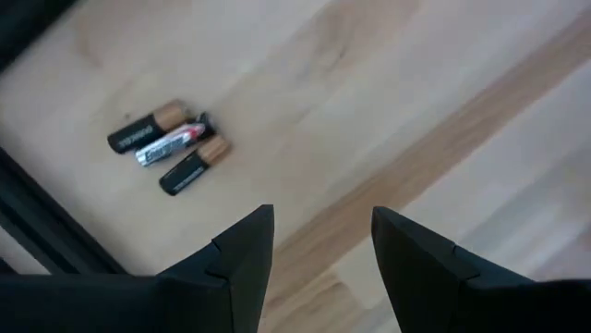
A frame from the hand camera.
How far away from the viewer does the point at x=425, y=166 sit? The point at x=425, y=166 sits about 19.8 cm away.
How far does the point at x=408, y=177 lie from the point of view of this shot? I'd say 19.9 cm.
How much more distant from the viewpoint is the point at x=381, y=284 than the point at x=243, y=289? 14.2 cm behind.
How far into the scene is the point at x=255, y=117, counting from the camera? Maybe 19.3 cm.
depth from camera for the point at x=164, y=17 Its depth is about 18.3 cm.
